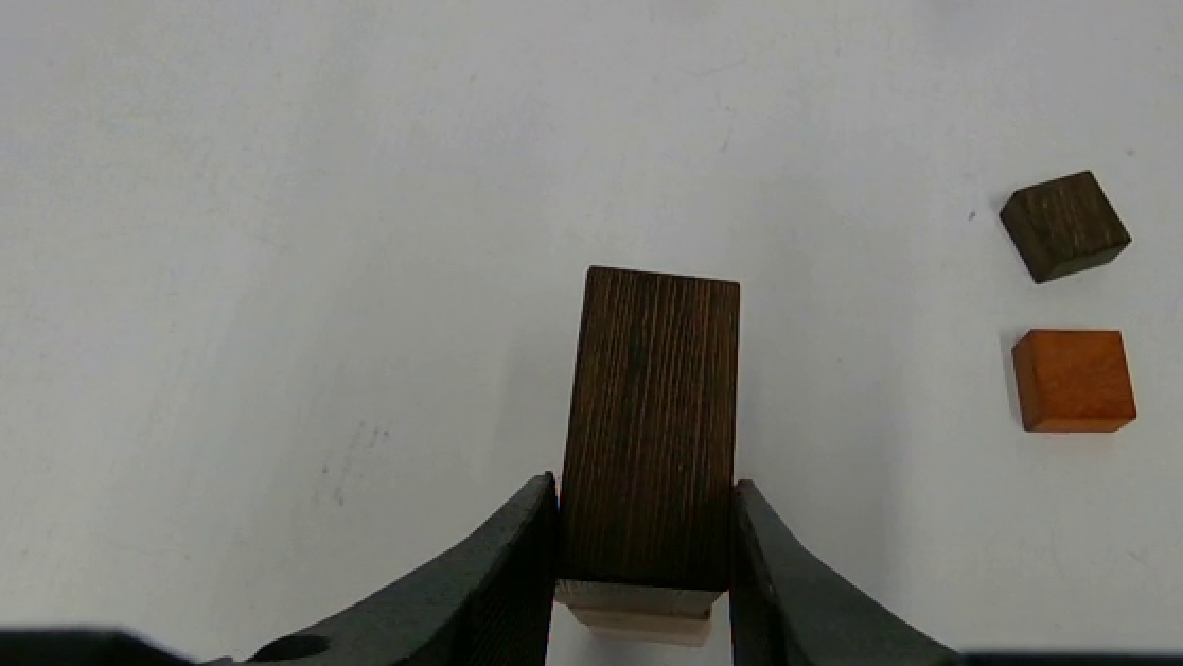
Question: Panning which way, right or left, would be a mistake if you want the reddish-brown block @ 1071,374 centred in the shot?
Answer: left

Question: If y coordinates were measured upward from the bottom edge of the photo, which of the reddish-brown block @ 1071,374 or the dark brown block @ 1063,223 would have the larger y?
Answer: the dark brown block

